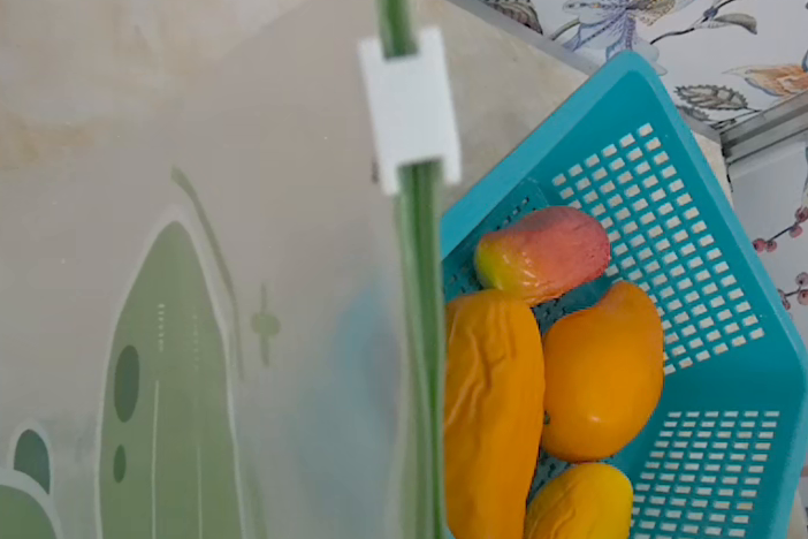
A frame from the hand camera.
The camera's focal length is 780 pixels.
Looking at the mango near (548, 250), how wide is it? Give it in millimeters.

About 50 millimeters.

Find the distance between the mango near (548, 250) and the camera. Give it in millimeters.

That's 469 millimeters.

